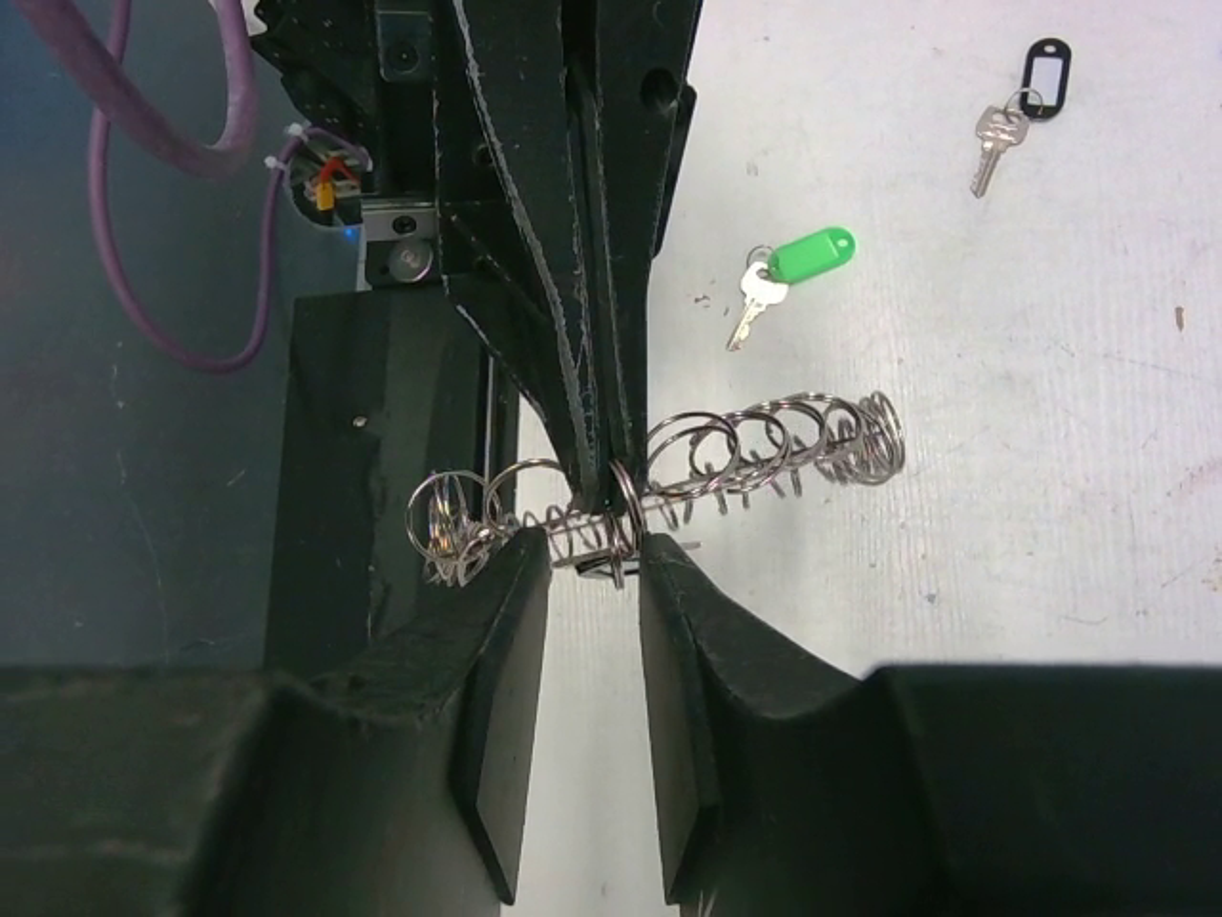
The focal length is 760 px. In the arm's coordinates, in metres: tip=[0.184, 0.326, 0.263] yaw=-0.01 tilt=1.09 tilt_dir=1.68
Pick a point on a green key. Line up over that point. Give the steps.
Green key: at (825, 249)
Going straight down, the gripper lands at: (713, 588)
Offset right in the picture: about 0.069 m
Offset up in the picture: about 0.183 m
Picture right, in the arm's axes = (cos(yaw), sin(yaw)) = (cos(-0.01), sin(-0.01)) = (1.000, -0.010)
Picture up, in the arm's axes = (-sin(yaw), cos(yaw)) = (0.010, 1.000)
Move = offset right * picture right + offset up * picture up = 0.069 * (1.000, -0.010) + 0.183 * (0.010, 1.000) = (0.071, 0.182) m
New position = tip + move = (0.184, 0.326) + (0.071, 0.182) = (0.255, 0.508) m
Length of the move = sqrt(0.071^2 + 0.182^2) = 0.195 m
Lined up before moving (within 0.02 m)? 0.195 >= 0.02, so no
